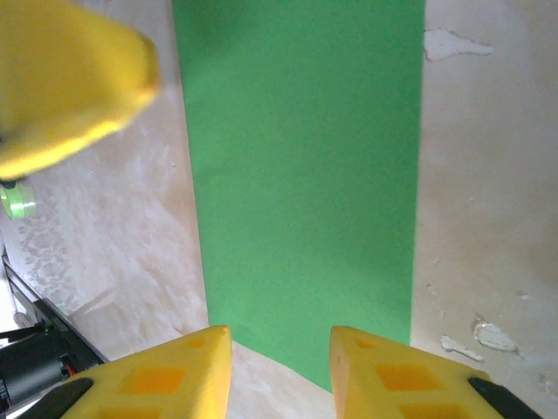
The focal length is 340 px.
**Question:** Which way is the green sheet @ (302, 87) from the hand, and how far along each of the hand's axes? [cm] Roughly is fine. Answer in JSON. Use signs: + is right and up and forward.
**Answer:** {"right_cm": 1, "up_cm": 6, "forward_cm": 4}

